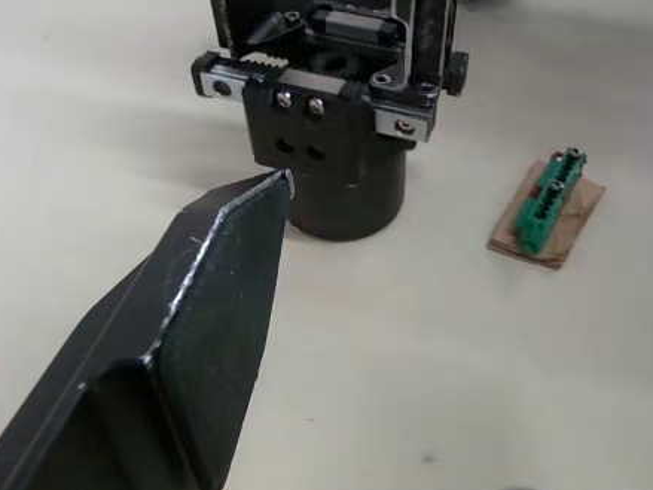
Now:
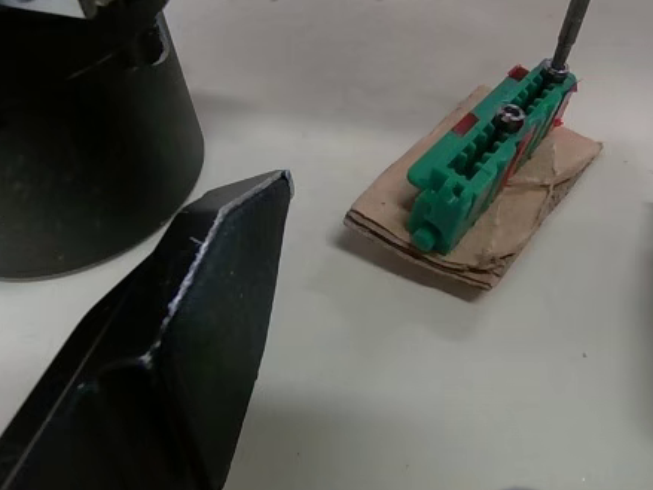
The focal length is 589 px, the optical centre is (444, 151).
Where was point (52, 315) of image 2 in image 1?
[359, 257]
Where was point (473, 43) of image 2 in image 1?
[540, 135]
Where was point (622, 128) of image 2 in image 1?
[620, 186]
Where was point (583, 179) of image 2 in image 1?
[597, 208]
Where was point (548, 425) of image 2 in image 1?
[577, 313]
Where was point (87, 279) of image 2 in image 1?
[370, 243]
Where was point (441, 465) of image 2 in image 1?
[533, 323]
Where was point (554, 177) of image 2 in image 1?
[583, 209]
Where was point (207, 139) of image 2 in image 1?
[409, 182]
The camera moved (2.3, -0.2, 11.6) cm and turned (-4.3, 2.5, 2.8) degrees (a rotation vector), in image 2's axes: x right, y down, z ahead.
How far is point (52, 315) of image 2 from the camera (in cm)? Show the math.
Same point in image 1: (359, 257)
Lens distortion: small
Corrected for the turn = (359, 257) rotated by (4.3, -2.5, -2.8) degrees = (338, 217)
Parallax in x = 338 - 52 = 286 px
Pixels from centre = 338 - 444 = -106 px
Depth = (focal length * move right - pixels from centre * move ahead) / parallax = (589 * 2.3 - (-106) * 11.6) / 286 = (1354.7 - (-1229.6)) / 286 = 2584.3 / 286 = 9.0 cm
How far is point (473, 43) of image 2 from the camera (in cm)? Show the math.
Same point in image 1: (540, 135)
Lens distortion: small
Corrected for the turn = (540, 135) rotated by (4.3, -2.5, -2.8) degrees = (512, 87)
Parallax in y = 87 - 43 = 44 px
Pixels from centre = 87 - 151 = -64 px
Depth = (focal length * move down - pixels from centre * move ahead) / parallax = (589 * (-0.2) - (-64) * 11.6) / 44 = (-117.8 - (-742.4)) / 44 = 624.6 / 44 = 14.2 cm
